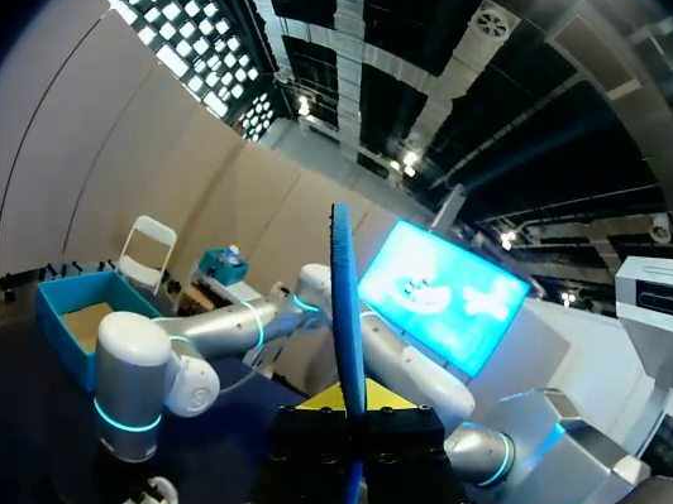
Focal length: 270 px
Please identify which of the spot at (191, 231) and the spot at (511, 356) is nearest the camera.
spot at (511, 356)

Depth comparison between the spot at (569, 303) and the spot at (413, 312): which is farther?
spot at (569, 303)

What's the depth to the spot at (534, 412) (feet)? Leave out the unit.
1.1

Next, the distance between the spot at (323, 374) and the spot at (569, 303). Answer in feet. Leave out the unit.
24.9

